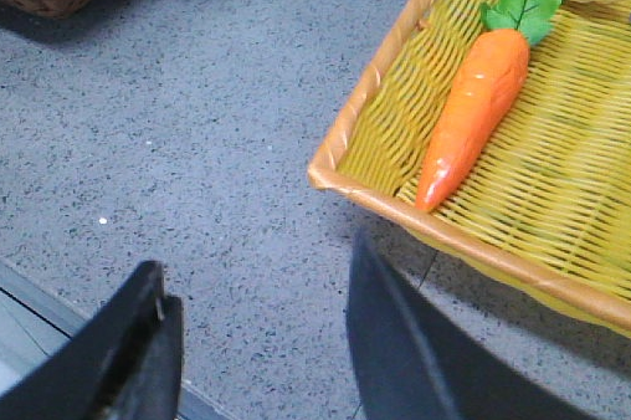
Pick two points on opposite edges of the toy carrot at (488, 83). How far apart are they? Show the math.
Real span: about 3.7 cm
Opposite edges: (459, 69), (516, 97)
Span in pixels = sqrt((516 - 459)^2 + (97 - 69)^2) = 64 px
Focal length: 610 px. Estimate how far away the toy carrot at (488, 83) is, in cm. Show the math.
Depth = focal length * real span / span in pixels = 610 * 3.7 / 64 = 35.3 cm
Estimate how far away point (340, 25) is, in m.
0.470
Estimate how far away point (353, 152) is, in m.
0.318
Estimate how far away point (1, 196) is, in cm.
38.4
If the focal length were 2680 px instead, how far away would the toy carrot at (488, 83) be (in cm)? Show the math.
Depth = focal length * real span / span in pixels = 2680 * 3.7 / 64 = 154.9 cm
